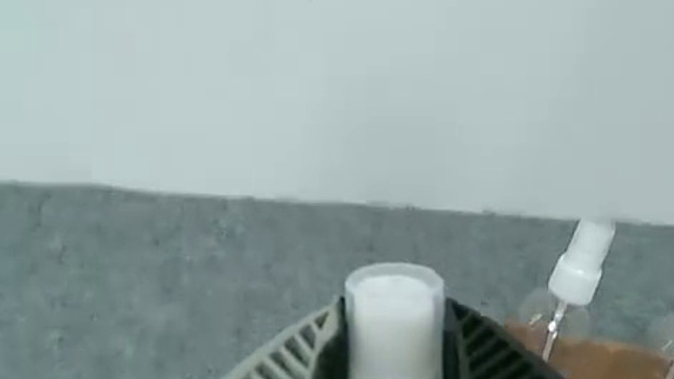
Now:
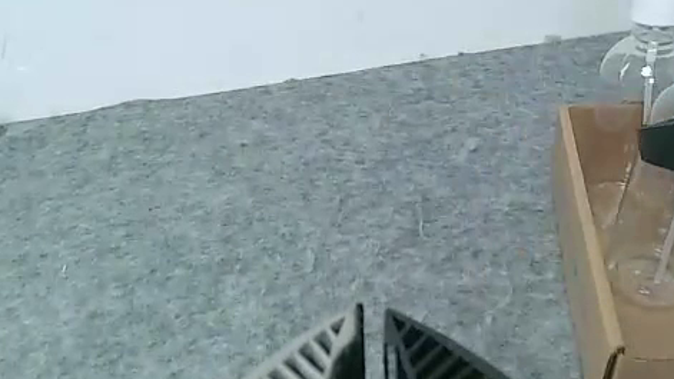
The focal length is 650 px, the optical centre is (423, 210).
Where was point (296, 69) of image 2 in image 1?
[257, 179]
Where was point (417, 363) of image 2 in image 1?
on the gripper
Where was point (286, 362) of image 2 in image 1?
on the gripper
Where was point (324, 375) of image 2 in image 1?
on the gripper
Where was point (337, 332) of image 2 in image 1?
on the gripper
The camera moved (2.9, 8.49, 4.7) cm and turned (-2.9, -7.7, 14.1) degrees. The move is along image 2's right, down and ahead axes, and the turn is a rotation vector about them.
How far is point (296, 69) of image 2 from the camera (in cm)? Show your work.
In image 1: (257, 179)
Lens distortion: small
Corrected for the turn = (257, 179) rotated by (2.9, 7.7, -14.1) degrees = (340, 177)
Disparity in y = 177 - 69 = 108 px
Pixels from centre = 177 - 210 = -33 px
Depth = (focal length × move down - pixels from centre × move ahead) / disparity = (650 × 8.49 - (-33) × 4.7) / 108 = (5518.5 - (-155.1)) / 108 = 5673.6 / 108 = 52.5 cm
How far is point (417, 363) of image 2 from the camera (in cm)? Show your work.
In image 1: it moves with the camera, so can't triangulate
Estimated depth ≈ 11.4 cm
